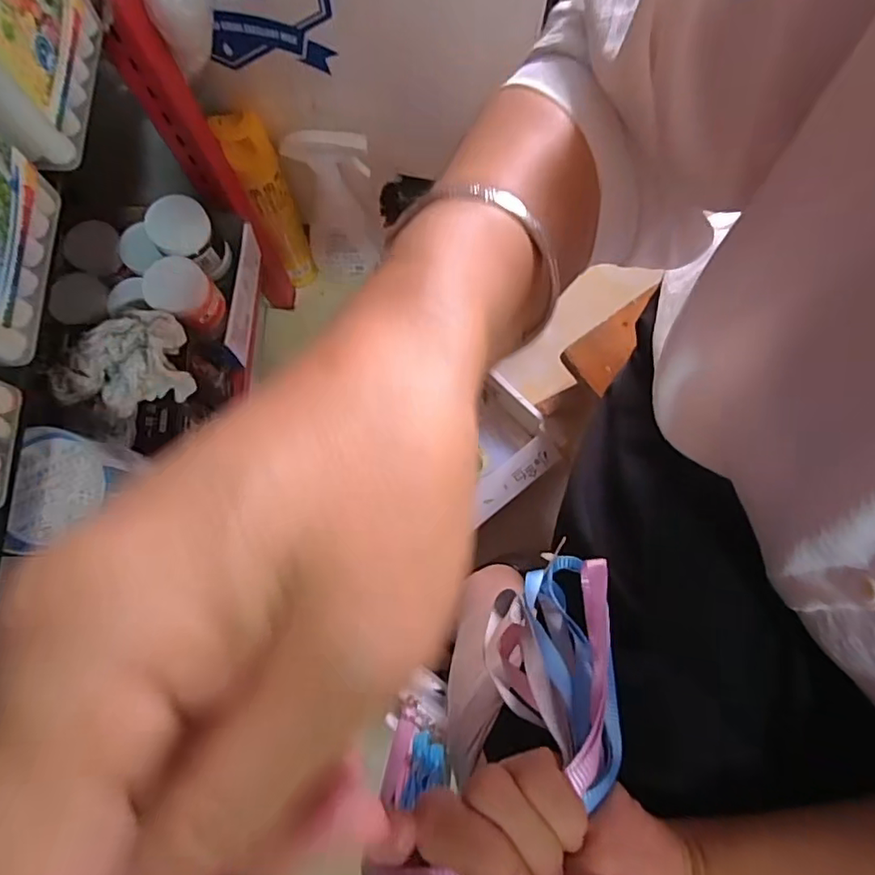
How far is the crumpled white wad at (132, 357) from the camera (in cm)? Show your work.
Edge pixels: (50, 384), (196, 384)
Physical span ≈ 12.1 cm
Apparent span = 196 - 50 = 146 px
Focal length ≈ 570 px
Distance from the camera = focal length × physical span / apparent span = 570 × 12.1 / 146 = 47.2 cm
